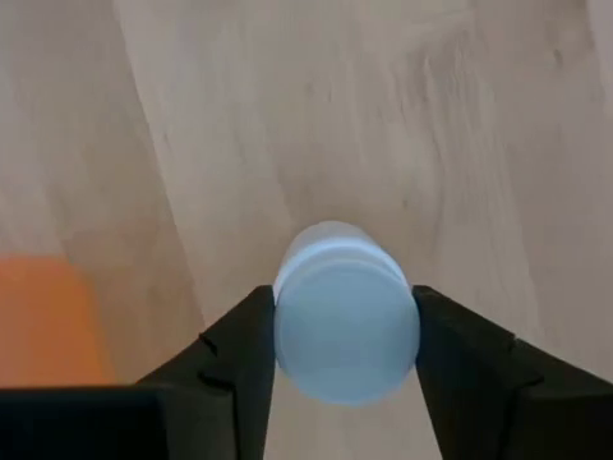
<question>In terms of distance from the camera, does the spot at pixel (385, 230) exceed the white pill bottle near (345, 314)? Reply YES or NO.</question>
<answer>YES.</answer>
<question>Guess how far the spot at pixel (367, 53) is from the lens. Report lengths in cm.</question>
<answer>16.5 centimetres.</answer>
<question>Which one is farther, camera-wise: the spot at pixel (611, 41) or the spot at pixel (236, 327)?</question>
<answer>The spot at pixel (611, 41).</answer>
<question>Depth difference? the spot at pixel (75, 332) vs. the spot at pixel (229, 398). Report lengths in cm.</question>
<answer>11.0 centimetres.</answer>
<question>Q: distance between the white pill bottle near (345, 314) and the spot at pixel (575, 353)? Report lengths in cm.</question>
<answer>14.2 centimetres.</answer>
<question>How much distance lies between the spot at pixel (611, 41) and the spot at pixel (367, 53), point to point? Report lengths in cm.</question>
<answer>9.9 centimetres.</answer>
